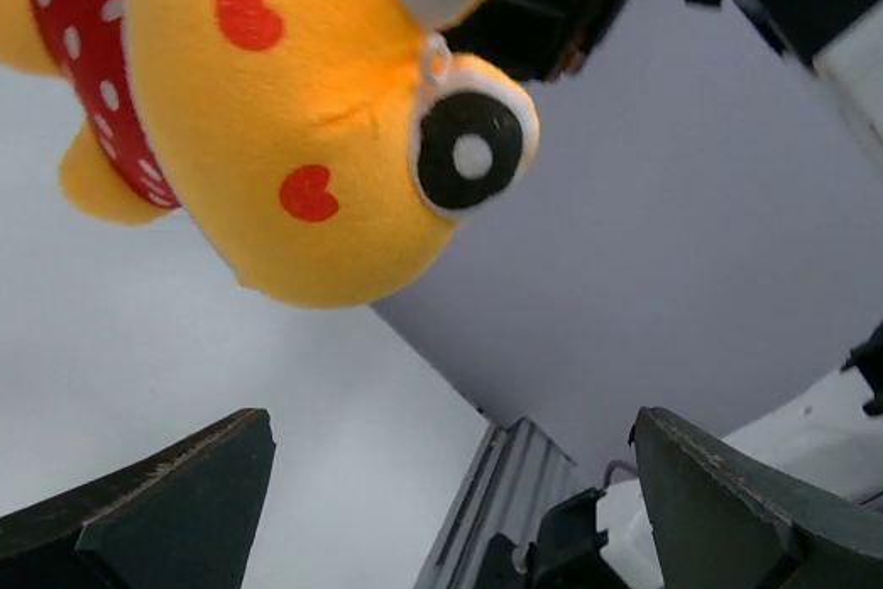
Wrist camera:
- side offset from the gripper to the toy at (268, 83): 0.04 m to the left
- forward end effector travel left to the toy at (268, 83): 0.05 m
